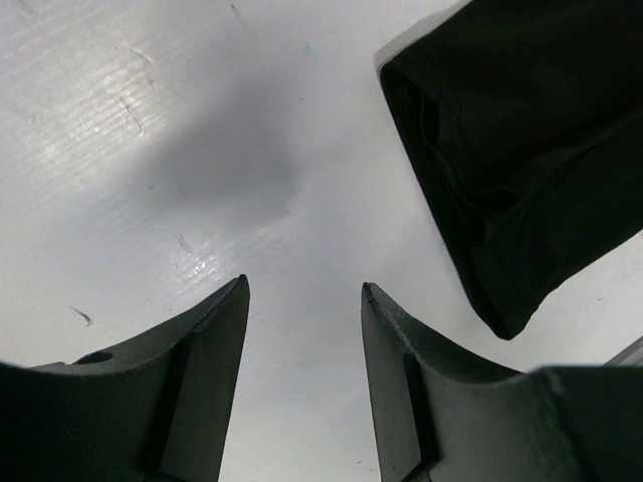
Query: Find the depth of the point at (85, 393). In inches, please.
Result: 1.9
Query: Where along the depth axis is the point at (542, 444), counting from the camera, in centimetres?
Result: 3.5
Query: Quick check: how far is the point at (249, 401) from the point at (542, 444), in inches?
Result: 9.5
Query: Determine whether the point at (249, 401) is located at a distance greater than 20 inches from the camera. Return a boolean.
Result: False
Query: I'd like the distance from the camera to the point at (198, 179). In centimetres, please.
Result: 19.5
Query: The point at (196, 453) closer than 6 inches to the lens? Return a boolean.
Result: True
